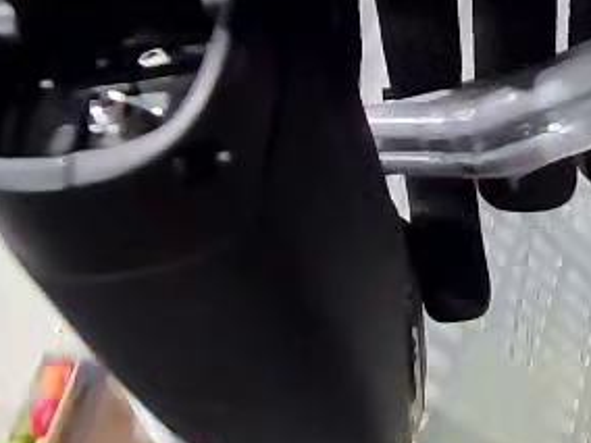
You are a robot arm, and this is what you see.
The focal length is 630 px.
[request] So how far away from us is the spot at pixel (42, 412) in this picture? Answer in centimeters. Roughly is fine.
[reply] 150 centimeters
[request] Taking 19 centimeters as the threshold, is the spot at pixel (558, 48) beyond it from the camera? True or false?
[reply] false
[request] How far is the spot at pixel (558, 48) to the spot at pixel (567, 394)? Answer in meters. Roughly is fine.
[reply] 0.28 meters
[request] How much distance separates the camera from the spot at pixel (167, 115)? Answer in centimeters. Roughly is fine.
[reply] 6 centimeters
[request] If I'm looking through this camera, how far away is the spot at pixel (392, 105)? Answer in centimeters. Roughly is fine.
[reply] 10 centimeters
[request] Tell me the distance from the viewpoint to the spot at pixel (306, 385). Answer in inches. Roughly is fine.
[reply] 3 inches
